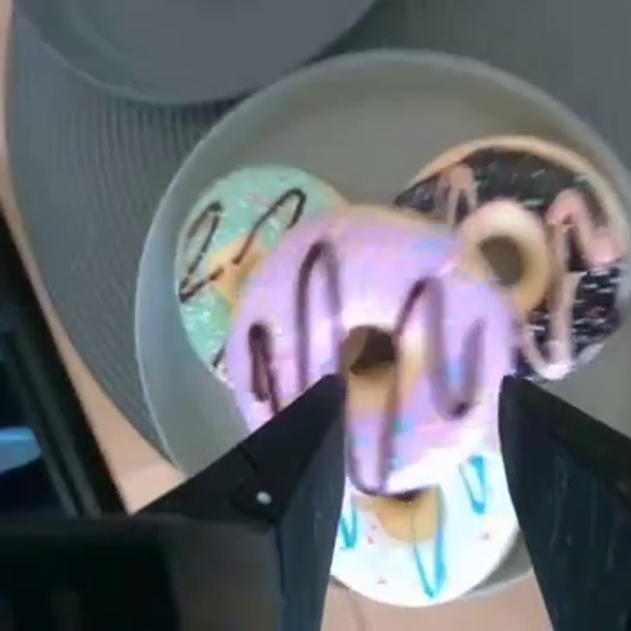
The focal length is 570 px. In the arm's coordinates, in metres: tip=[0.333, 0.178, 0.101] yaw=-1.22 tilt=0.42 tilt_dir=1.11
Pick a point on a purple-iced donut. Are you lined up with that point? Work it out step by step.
Purple-iced donut: at (377, 342)
Spot straight below the gripper: (468, 373)
Offset right in the image ≈ -0.023 m
Offset up in the image ≈ 0.009 m
Image right, in the arm's axes = (cos(yaw), sin(yaw)) = (cos(-1.22), sin(-1.22)) = (0.344, -0.939)
Image up, in the arm's axes = (-sin(yaw), cos(yaw)) = (0.939, 0.344)
Move = offset right · image right + offset up · image up = -0.023 · (0.344, -0.939) + 0.009 · (0.939, 0.344) = (0.001, 0.025) m
New position = tip + move = (0.333, 0.178) + (0.001, 0.025) = (0.334, 0.203) m
Distance to move = √(0.001² + 0.025²) = 0.025 m
Lined up (within 0.02 m)? 0.025 ≥ 0.02, so no
